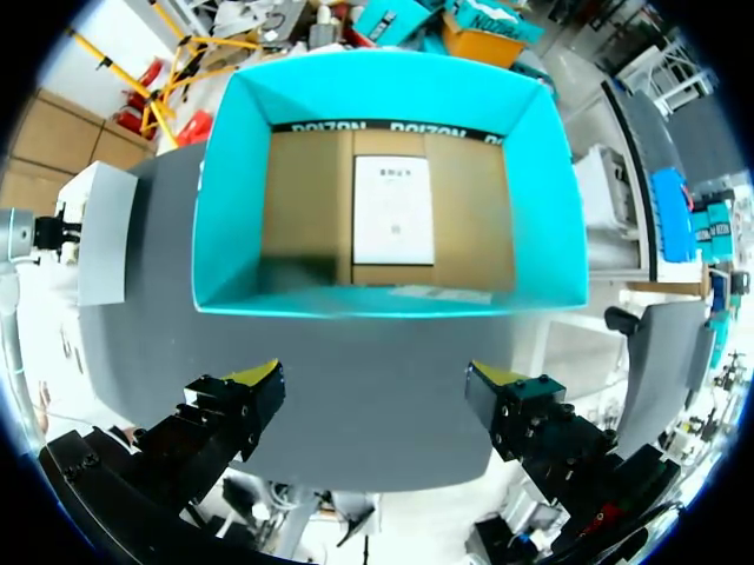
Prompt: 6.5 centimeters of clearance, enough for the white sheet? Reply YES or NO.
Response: NO

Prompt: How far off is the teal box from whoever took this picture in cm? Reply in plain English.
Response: The teal box sits 24.0 centimeters from the camera.

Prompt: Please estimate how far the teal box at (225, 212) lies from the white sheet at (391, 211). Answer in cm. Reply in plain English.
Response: Going straight from the teal box to the white sheet covers 22.1 centimeters.

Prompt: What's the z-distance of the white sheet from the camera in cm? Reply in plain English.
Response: The camera is separated from the white sheet by 34.5 centimeters.

